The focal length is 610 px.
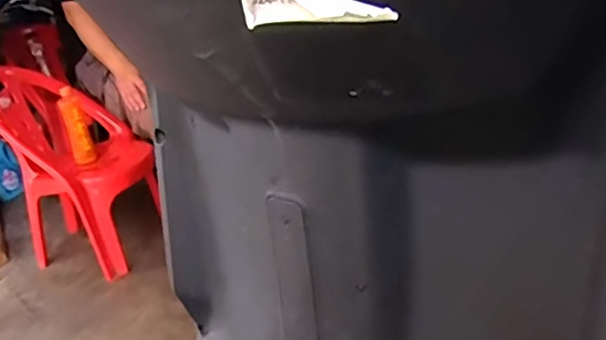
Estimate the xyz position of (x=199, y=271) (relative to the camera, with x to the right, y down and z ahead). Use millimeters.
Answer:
(-93, 91, 546)

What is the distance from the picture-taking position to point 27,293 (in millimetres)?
1701

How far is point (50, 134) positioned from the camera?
2.485m

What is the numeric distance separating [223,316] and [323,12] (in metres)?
0.371

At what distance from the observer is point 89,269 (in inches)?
69.74

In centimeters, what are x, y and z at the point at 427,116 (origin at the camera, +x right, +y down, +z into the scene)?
(5.9, -2.5, 28.8)

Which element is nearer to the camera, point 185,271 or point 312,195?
point 312,195

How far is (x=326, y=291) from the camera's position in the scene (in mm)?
375

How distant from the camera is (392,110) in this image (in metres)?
0.289

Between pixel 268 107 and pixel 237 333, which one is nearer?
pixel 268 107

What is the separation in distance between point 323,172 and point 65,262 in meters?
1.694

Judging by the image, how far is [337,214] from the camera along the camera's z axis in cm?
35.7

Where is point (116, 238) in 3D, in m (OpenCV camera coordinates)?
(-0.527, 0.193, 1.715)

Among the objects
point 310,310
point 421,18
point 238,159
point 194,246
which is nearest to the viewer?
point 421,18

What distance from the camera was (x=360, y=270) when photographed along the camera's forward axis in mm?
366

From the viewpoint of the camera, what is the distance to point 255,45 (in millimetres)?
287

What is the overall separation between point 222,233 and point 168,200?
5.9 centimetres

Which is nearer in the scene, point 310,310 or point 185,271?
point 310,310

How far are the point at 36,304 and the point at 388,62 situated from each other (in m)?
1.616

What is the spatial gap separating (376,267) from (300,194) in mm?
64

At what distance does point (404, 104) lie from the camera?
0.283 meters

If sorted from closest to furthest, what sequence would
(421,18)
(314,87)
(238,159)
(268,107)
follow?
(421,18), (314,87), (268,107), (238,159)

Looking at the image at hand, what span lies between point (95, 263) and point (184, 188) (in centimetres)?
138.8
